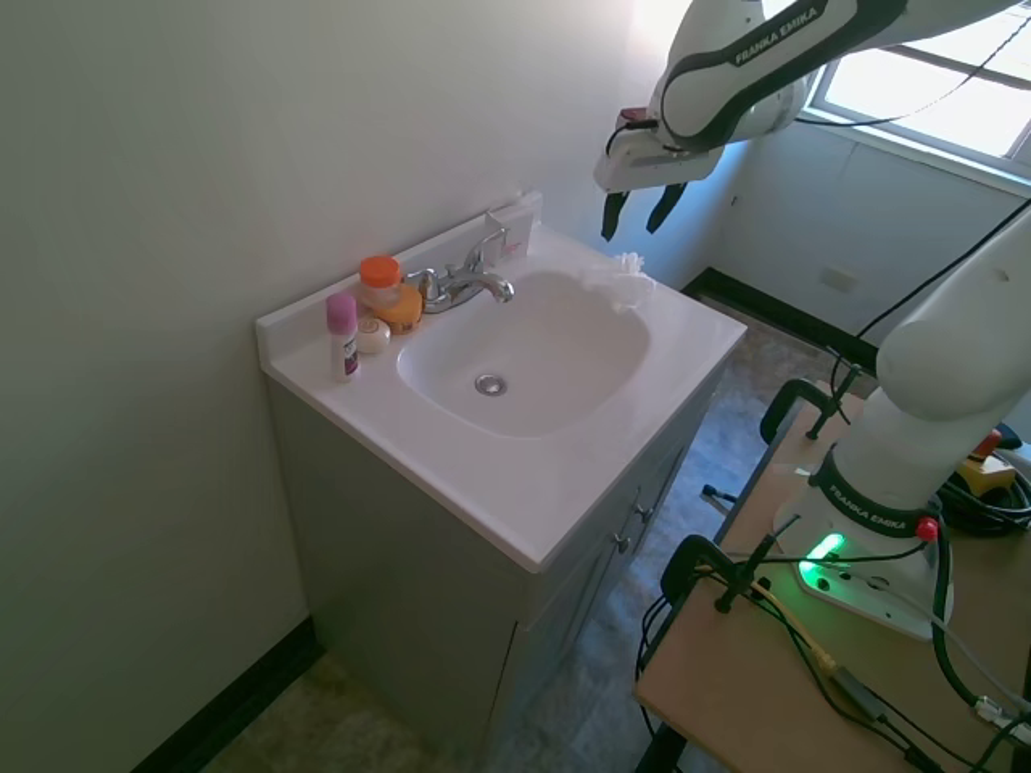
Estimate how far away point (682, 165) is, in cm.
89.3
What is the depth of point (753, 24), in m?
0.711
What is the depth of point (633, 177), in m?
0.866
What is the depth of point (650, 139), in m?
0.832
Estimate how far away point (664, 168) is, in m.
0.881
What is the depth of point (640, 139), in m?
0.826
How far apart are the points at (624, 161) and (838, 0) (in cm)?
31.0
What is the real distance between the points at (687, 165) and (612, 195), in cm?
11.2
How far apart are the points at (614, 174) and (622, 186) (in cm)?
3.0
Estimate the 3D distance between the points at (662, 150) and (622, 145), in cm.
6.6
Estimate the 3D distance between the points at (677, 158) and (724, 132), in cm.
21.0
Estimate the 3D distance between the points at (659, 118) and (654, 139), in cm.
2.7
